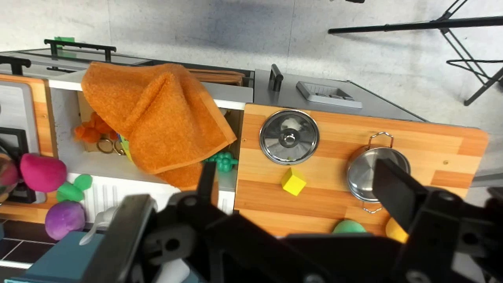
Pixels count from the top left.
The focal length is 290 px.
How far should the jaws open to grab the yellow-green block? Answer in a sentence. Answer: The real width of the yellow-green block is roughly 0.038 m.
I'm curious how wide the silver lid @ 289,131 is. Answer in a sentence. Answer: The silver lid @ 289,131 is roughly 0.098 m across.
how far the yellow-green block @ 294,183 from the orange towel @ 152,101
Answer in a sentence. Answer: The real-world distance between the yellow-green block @ 294,183 and the orange towel @ 152,101 is approximately 0.268 m.
